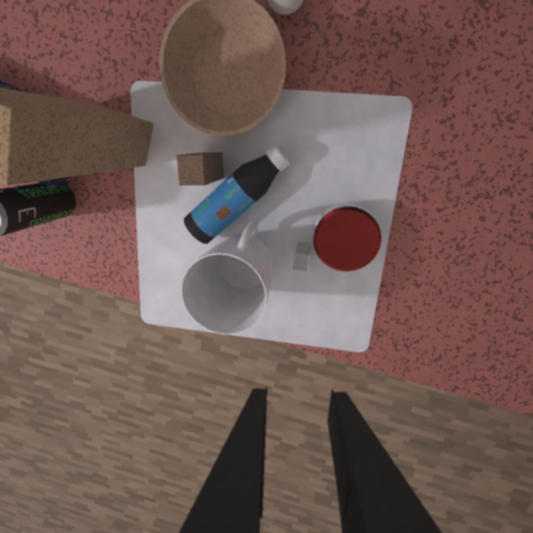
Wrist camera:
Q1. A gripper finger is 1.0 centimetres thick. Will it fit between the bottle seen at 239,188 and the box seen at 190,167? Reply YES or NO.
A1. NO

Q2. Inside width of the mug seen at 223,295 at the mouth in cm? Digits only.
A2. 9.6

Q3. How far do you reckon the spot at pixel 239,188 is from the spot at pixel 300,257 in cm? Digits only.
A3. 11.2

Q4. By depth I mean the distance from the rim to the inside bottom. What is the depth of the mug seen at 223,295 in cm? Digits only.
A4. 12.0

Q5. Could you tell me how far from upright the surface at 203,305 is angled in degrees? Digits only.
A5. 3

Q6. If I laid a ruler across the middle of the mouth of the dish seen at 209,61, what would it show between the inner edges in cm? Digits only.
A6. 13.5

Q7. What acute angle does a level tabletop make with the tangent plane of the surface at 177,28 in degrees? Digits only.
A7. 73

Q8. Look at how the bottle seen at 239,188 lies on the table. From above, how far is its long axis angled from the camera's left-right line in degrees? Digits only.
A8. 41

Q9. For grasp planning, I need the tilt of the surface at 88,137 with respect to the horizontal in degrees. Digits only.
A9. 90

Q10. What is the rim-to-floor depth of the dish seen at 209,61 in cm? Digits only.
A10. 4.3

